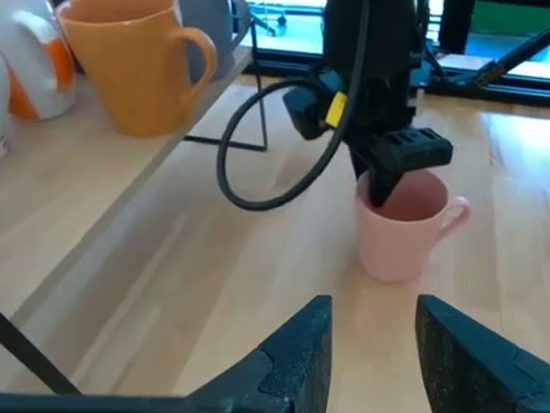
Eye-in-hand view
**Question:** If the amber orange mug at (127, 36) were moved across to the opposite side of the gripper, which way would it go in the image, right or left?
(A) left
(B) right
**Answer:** B

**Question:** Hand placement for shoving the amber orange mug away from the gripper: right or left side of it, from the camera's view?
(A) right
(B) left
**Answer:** A

